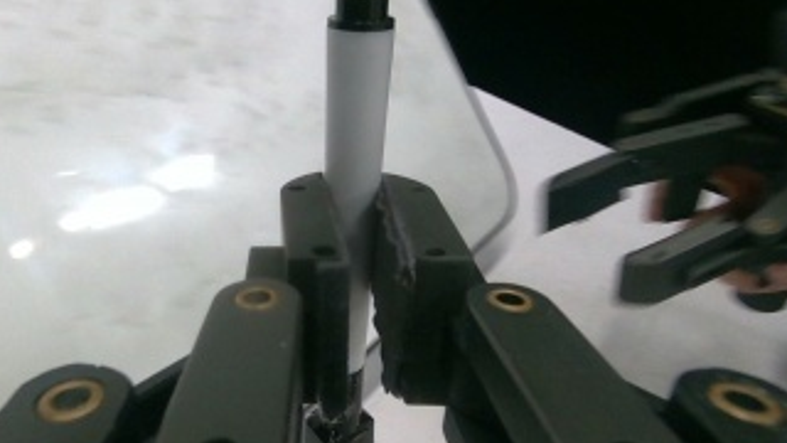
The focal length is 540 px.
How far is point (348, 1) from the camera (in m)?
0.091
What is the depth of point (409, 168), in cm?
29.6
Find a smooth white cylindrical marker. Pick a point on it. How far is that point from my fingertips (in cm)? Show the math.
Where the fingertips would meet: pixel (341, 247), depth ≈ 10.8 cm
Smooth white cylindrical marker: pixel (362, 20), depth ≈ 9.1 cm
Ahead = object depth - fingertip depth = 9.1 - 10.8 = -1.7 cm
Right of the fingertips ≈ 0.3 cm
Down from the fingertips ≈ -3.8 cm
Distance = √(ahead² + right² + down²) = √((-1.7)² + 0.3² + (-3.8)²) = 4.2 cm
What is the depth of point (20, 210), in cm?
17.6
